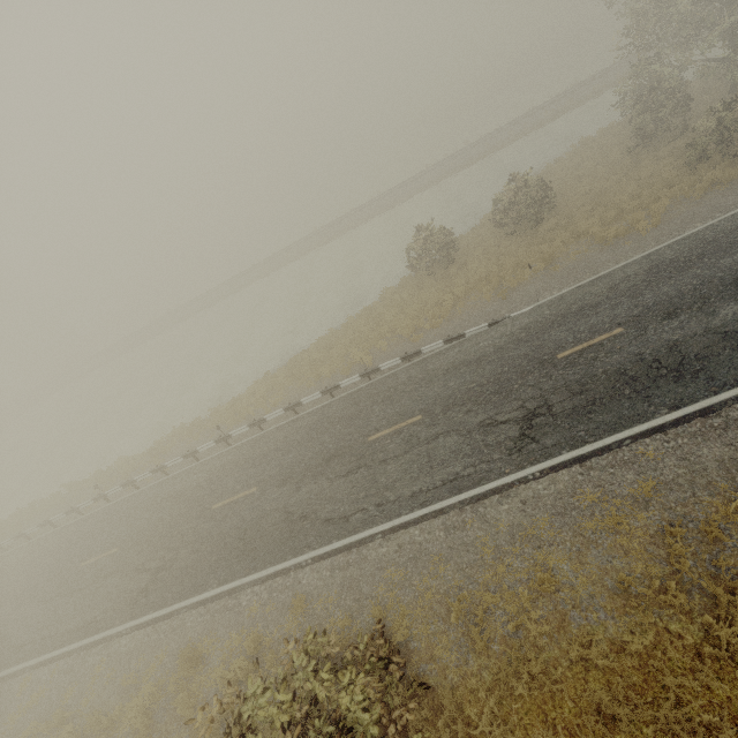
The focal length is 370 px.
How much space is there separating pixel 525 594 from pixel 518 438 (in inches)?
170

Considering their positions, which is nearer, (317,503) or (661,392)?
(661,392)

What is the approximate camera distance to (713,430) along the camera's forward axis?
9141 mm

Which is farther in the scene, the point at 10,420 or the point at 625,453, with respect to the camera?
the point at 10,420

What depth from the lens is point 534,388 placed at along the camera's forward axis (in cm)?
1232

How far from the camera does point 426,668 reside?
8344mm

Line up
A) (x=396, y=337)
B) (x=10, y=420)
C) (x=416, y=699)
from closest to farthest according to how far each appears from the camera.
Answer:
(x=416, y=699) < (x=396, y=337) < (x=10, y=420)

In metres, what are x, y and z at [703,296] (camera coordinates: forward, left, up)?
(11.84, -10.75, 2.31)

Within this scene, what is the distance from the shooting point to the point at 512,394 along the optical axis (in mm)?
12531

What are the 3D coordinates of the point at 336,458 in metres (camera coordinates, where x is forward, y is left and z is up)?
(14.24, 1.27, -3.45)

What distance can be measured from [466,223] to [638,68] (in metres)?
11.9

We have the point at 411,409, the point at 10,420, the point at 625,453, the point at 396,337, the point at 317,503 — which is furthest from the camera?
the point at 10,420

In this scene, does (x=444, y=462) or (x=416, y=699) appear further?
(x=444, y=462)

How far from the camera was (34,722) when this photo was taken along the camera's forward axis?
37.9 ft

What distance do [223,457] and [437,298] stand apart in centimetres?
1376

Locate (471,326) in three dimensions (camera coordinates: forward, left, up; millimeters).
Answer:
(16953, -4689, 1934)

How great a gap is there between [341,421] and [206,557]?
7.08 m

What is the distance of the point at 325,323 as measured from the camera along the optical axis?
25.8 meters

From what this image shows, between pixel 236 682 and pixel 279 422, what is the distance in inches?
404

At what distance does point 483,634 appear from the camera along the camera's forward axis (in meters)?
8.21

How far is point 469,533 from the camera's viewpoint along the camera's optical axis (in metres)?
10.1

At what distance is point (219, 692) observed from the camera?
10.0 m
